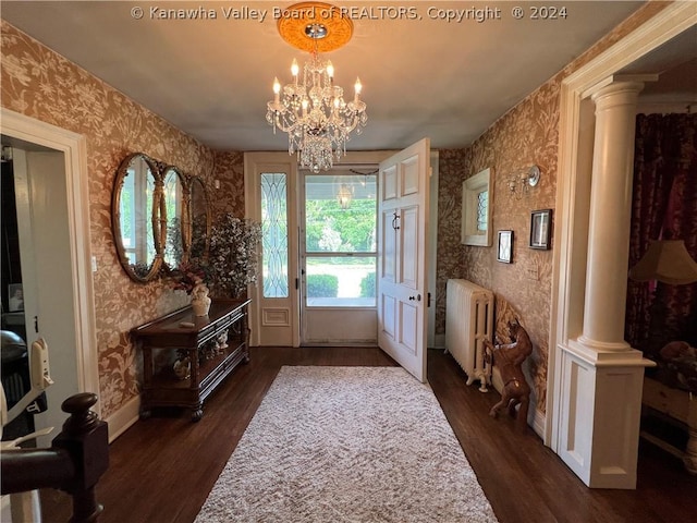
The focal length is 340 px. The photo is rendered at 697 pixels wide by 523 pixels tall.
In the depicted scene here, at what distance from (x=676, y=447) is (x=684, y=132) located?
7.01 feet

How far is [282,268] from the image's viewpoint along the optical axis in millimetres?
4348

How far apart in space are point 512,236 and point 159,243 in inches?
121

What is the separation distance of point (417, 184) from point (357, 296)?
5.80 ft

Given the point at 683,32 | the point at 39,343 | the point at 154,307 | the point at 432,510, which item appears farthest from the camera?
the point at 154,307

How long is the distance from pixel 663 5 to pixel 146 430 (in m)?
3.96

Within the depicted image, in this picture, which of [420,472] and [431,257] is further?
[431,257]

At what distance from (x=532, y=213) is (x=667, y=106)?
3.72 ft

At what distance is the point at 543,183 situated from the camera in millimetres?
2453

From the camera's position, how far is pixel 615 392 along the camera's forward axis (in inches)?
76.0

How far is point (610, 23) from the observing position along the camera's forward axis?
1.73 m

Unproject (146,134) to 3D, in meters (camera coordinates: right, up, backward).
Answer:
(-1.71, 1.07, -2.87)

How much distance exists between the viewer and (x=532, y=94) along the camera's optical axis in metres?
2.59

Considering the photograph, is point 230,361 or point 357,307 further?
point 357,307

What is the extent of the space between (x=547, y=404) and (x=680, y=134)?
2064 millimetres

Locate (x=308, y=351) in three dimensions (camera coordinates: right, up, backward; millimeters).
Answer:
(-503, -1136, -4281)

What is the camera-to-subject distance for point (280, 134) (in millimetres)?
3557

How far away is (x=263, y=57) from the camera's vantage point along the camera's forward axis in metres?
2.04

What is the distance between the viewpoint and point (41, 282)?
2.15 m

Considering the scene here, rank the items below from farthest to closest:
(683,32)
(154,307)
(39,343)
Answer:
(154,307)
(683,32)
(39,343)

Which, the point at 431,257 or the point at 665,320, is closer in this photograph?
the point at 665,320

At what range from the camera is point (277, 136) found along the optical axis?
363 cm

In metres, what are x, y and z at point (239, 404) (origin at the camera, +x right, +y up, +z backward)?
(-0.95, -1.25, -2.94)
